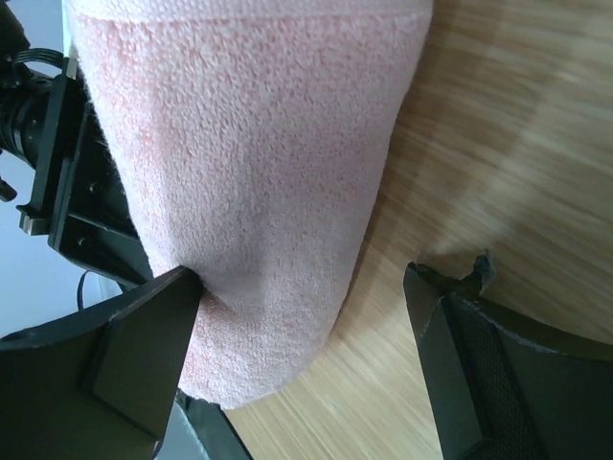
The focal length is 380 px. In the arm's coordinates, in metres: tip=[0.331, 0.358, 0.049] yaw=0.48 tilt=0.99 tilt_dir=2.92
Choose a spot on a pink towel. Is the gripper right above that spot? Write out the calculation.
Pink towel: at (247, 112)
Going straight down, the gripper lands at: (300, 274)
Error right in the picture ≈ 0.014 m, ignoring height (the point only appears left of the landing spot because of the viewpoint)
Error up in the picture ≈ 0.061 m
Picture right, in the arm's axes = (cos(yaw), sin(yaw)) = (cos(0.48), sin(0.48)) = (0.887, 0.462)
Picture up, in the arm's axes = (-sin(yaw), cos(yaw)) = (-0.462, 0.887)
Move = error right × picture right + error up × picture up = 0.014 × (0.887, 0.462) + 0.061 × (-0.462, 0.887) = (-0.016, 0.061) m
Goal = tip + move = (0.331, 0.358) + (-0.016, 0.061) = (0.315, 0.419) m
Length of the move = √((-0.016)² + 0.061²) = 0.063 m
Lined up (within 0.02 m)? 0.063 ≥ 0.02, so no
